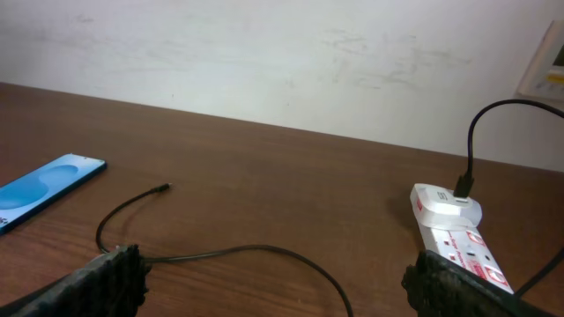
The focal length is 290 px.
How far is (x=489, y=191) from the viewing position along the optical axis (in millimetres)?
481

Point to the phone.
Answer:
(44,187)

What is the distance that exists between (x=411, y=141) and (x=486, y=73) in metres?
0.18

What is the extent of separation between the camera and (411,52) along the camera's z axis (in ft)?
1.72

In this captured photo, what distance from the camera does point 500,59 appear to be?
1.650ft

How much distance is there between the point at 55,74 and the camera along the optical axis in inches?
26.86

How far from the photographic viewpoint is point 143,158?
1.539ft

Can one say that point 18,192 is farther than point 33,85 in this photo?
No

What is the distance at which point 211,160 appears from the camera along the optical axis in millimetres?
481

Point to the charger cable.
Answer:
(265, 247)

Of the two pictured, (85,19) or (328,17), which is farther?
(85,19)

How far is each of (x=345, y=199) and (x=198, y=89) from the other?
40.9cm

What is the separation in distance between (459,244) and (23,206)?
506 mm

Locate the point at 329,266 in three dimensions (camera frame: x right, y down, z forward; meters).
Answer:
(0.054, 0.118, 0.310)

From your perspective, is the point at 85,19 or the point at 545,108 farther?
the point at 85,19

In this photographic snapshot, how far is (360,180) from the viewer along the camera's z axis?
1.548ft

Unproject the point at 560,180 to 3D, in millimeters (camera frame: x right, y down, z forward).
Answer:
(532, 45, 538)

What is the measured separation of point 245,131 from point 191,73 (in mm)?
177

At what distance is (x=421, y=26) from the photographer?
50.2 centimetres

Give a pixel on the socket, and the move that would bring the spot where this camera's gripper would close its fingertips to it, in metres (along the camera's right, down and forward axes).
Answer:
[458, 232], offset (0.211, 0.054, 0.238)
